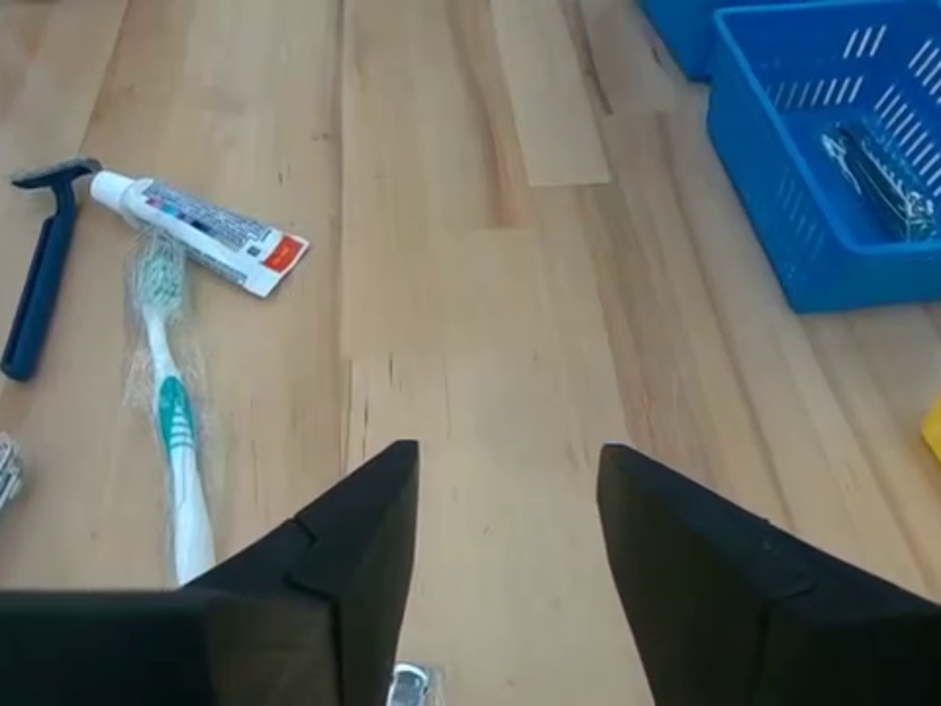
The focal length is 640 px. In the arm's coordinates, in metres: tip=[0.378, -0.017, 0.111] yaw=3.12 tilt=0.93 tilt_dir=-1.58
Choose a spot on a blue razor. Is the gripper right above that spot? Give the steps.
Blue razor: at (36, 265)
Going straight down, the gripper lands at: (498, 615)
Error right in the image ≈ -0.200 m
Error up in the image ≈ 0.144 m
Image right, in the arm's axes = (cos(yaw), sin(yaw)) = (cos(3.12), sin(3.12)) = (-1.000, 0.022)
Image up, in the arm's axes = (-sin(yaw), cos(yaw)) = (-0.022, -1.000)
Move = error right × image right + error up × image up = -0.200 × (-1.000, 0.022) + 0.144 × (-0.022, -1.000) = (0.197, -0.148) m
Goal = tip + move = (0.378, -0.017) + (0.197, -0.148) = (0.575, -0.165) m
Length of the move = √(0.197² + (-0.148)²) = 0.246 m
Lined up (within 0.02 m)? 0.246 ≥ 0.02, so no
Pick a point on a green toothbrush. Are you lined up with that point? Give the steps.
Green toothbrush: at (175, 424)
Going straight down, the gripper lands at: (498, 615)
Error right in the image ≈ -0.118 m
Error up in the image ≈ 0.065 m
Image right, in the arm's axes = (cos(yaw), sin(yaw)) = (cos(3.12), sin(3.12)) = (-1.000, 0.022)
Image up, in the arm's axes = (-sin(yaw), cos(yaw)) = (-0.022, -1.000)
Move = error right × image right + error up × image up = -0.118 × (-1.000, 0.022) + 0.065 × (-0.022, -1.000) = (0.117, -0.068) m
Goal = tip + move = (0.378, -0.017) + (0.117, -0.068) = (0.495, -0.085) m
Length of the move = √(0.117² + (-0.068)²) = 0.135 m
Lined up (within 0.02 m)? 0.135 ≥ 0.02, so no
